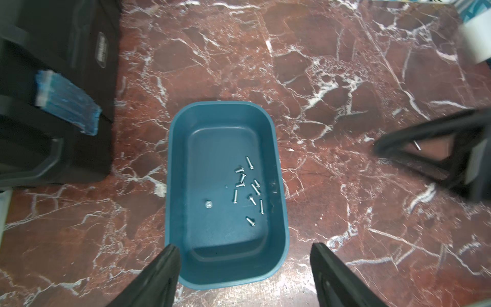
Say the depth of the desktop at (345, 79). Give it in millimeters. Number only. -> 412
Say the depth of the storage box at (212, 148). Give it in millimeters. Number only. -> 322
Quick check: the storage box at (212, 148) wider than 80 millimetres? (yes/no) -> yes
Can you measure the desktop at (345, 79) to the storage box at (212, 148) (millimeters)? Number only. -> 352
